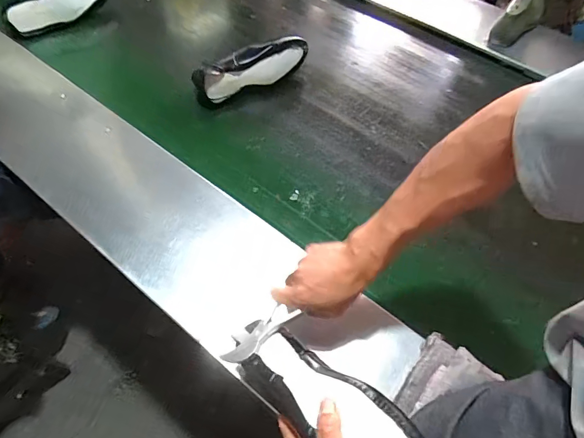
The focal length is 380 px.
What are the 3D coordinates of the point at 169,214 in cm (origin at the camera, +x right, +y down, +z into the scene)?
(-22.0, -0.8, 68.0)

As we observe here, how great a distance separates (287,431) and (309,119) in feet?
2.050

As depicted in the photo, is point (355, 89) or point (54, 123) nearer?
point (54, 123)

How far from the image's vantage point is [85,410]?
118.5cm

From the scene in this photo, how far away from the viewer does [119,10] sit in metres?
1.108

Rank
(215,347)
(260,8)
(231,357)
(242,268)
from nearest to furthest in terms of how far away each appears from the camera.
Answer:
(231,357) → (215,347) → (242,268) → (260,8)

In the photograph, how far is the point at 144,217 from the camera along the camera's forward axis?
26.62 inches

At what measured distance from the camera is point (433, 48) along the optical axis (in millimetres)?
1009

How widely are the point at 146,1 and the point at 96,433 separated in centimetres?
128.7

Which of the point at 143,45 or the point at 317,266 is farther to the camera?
the point at 143,45

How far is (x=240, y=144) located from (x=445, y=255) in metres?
0.466

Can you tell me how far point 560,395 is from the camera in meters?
0.348

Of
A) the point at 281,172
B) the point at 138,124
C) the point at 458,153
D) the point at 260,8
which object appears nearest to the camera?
the point at 458,153

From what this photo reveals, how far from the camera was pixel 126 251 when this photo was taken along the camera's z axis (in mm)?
637

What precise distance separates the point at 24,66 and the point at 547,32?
4.486 feet

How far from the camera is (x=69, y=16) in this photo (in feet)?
3.307

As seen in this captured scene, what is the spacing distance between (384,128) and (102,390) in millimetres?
1190

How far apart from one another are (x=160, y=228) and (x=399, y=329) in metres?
0.433

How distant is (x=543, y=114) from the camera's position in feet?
1.029

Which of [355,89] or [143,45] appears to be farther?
[143,45]

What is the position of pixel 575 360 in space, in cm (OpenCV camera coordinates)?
(25.4, 12.6, 34.0)

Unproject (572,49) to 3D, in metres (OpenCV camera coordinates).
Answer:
(0.747, -0.453, 1.011)

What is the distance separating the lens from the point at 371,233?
459 mm
